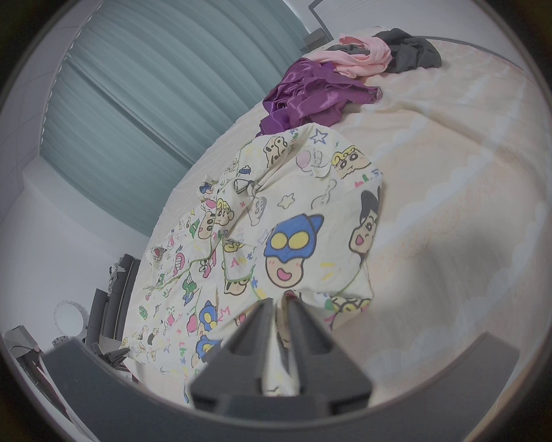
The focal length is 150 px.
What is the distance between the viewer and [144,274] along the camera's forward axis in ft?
1.665

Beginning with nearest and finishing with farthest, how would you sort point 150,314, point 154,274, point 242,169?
1. point 242,169
2. point 150,314
3. point 154,274

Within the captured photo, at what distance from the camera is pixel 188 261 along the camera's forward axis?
24.4 centimetres

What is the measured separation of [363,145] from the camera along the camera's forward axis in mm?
142

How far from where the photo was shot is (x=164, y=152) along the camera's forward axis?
1.251m

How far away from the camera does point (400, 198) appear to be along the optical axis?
0.094m

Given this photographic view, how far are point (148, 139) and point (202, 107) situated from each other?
0.664m

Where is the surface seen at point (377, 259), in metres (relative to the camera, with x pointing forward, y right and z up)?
(0.086, 0.069, -0.026)

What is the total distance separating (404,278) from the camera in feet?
0.230

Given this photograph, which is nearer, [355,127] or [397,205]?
[397,205]

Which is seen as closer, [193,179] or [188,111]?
[193,179]

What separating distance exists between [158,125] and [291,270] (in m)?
1.777

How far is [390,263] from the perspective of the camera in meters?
0.080

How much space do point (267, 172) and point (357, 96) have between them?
176 millimetres

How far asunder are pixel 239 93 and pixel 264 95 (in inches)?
9.11

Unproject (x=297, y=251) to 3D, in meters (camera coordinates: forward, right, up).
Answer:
(0.097, 0.015, -0.020)

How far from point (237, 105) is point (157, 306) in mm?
1528

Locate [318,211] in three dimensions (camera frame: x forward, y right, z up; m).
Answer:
(0.099, 0.029, 0.007)

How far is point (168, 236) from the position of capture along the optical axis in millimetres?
431

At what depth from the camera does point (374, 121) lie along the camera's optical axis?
14.8 centimetres

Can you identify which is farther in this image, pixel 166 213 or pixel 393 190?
pixel 166 213

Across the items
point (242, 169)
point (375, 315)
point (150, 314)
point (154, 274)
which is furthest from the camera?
point (154, 274)

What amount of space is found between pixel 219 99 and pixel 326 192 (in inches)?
59.34
